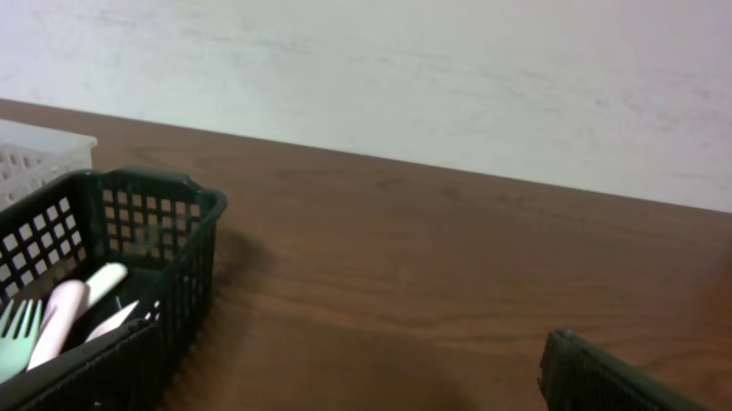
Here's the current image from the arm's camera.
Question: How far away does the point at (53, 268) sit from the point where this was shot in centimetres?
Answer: around 28.5 cm

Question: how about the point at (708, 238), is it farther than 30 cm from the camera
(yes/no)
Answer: yes

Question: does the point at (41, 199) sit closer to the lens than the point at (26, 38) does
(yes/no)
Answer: yes

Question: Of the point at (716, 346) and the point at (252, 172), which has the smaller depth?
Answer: the point at (716, 346)

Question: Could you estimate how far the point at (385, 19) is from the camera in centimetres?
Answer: around 51.2 cm

